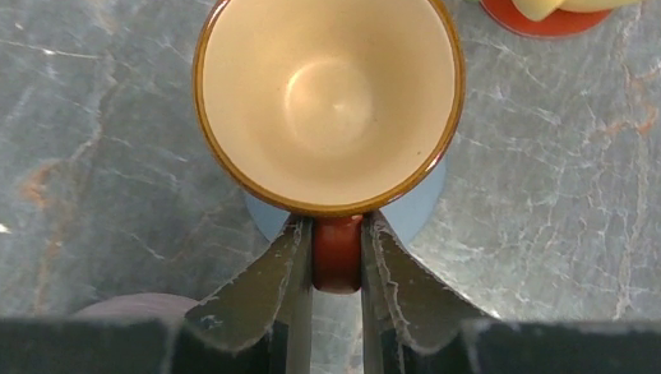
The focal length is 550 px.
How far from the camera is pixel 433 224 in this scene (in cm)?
22.8

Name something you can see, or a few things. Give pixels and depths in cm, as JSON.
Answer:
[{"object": "grey-blue coaster", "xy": [426, 207], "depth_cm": 22.7}]

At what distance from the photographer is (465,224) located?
0.229 m

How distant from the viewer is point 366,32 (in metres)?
0.130

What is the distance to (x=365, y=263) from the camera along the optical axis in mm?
109

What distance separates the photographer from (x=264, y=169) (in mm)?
129

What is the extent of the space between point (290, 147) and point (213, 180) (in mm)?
100

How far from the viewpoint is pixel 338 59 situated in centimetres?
13.3

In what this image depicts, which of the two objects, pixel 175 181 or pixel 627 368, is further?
pixel 175 181

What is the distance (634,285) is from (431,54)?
16.5 centimetres

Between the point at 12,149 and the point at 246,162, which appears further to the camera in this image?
the point at 12,149

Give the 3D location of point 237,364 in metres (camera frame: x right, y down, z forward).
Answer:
(-0.007, 0.014, 0.046)

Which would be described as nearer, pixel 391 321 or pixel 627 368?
pixel 627 368

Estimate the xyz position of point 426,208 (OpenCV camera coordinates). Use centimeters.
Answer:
(4.0, 0.9, 22.7)

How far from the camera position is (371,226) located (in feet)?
0.411

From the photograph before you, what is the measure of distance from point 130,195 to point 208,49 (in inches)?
4.50

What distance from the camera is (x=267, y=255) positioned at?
10.8 cm

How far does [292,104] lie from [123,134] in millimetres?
117
